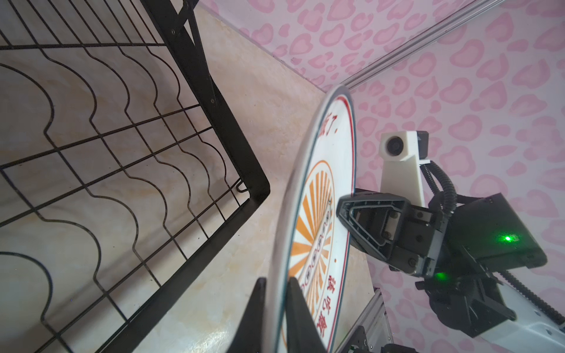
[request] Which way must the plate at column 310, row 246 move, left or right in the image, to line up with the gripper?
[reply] Left.
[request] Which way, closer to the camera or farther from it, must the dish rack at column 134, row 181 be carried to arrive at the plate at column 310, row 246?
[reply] Closer.
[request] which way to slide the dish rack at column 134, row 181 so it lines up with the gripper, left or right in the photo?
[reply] Right.
